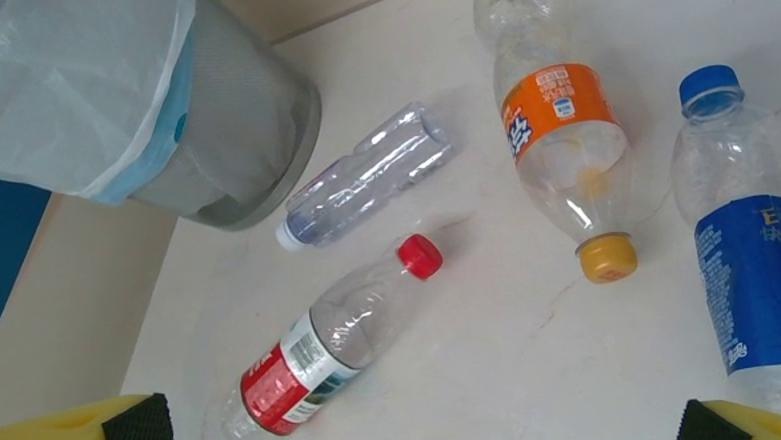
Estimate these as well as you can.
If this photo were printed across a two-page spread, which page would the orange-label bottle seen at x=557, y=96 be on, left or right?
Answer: right
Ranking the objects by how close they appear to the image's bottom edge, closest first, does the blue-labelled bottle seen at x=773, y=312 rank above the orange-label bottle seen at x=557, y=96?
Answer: yes
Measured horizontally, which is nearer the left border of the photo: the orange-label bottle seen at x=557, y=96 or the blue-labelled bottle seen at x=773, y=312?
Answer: the orange-label bottle
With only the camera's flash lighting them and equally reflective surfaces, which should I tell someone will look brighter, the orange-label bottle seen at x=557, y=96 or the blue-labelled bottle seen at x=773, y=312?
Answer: the blue-labelled bottle
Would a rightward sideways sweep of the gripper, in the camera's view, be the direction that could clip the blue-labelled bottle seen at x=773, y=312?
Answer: yes
